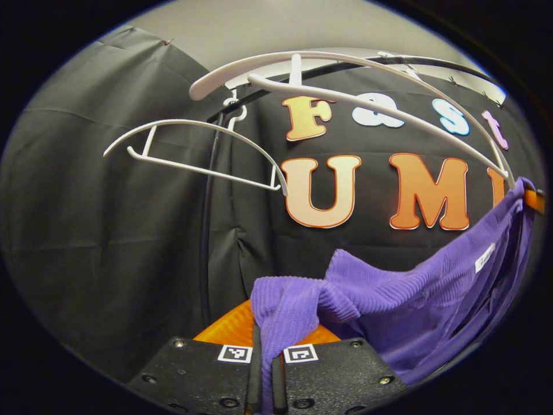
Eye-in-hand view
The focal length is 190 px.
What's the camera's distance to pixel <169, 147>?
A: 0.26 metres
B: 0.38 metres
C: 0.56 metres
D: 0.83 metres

C: 0.56 metres

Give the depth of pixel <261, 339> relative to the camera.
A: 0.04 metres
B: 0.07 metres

B: 0.07 metres

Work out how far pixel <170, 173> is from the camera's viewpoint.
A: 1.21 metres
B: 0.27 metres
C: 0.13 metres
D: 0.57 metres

D: 0.57 metres

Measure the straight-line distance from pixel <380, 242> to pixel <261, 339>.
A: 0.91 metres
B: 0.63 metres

B: 0.63 metres

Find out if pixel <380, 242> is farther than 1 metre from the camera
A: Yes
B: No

B: No

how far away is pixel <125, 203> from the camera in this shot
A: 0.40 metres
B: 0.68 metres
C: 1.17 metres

A: 0.40 metres

